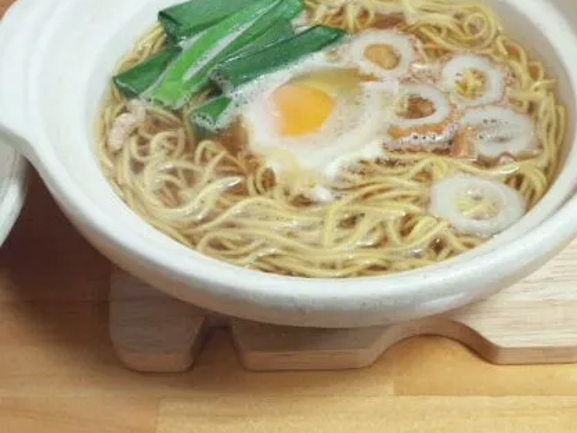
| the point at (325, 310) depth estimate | 20 inches |
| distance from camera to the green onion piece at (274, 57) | 24 inches |
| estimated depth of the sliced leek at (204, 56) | 24 inches |
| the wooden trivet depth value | 22 inches |
